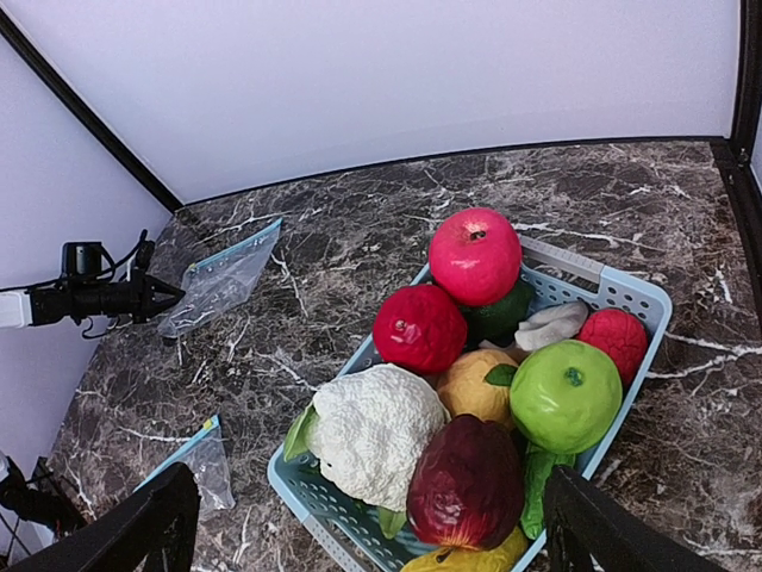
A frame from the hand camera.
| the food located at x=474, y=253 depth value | 12 inches |
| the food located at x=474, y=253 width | 3 inches |
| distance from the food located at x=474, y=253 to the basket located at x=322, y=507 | 9 inches |
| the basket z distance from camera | 12 inches |
